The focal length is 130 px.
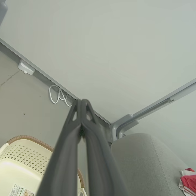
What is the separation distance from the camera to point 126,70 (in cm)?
74.7

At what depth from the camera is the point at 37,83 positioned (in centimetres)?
76.0

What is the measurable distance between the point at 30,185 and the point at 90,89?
0.557 metres

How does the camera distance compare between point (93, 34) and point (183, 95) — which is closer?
point (93, 34)

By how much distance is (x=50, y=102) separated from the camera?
75.6 centimetres

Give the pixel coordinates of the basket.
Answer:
(19, 169)

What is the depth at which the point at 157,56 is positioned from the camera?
0.701 m

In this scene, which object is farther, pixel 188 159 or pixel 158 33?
pixel 188 159

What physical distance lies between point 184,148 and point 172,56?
33.41 inches

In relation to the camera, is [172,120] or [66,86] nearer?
[66,86]

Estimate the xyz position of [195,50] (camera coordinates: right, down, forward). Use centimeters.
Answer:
(48.7, -24.0, 68.2)

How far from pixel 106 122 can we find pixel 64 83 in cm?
49.2

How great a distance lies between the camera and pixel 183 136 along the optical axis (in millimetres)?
1063

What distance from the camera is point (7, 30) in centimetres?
61.0

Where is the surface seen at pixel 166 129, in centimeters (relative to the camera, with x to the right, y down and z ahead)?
(51.0, 23.3, 103.0)

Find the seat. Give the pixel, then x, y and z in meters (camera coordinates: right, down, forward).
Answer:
[145, 160], at (0.199, 0.266, 0.583)

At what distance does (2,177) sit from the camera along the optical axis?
39.3cm

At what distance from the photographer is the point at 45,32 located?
62.1cm

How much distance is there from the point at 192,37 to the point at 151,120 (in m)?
0.567
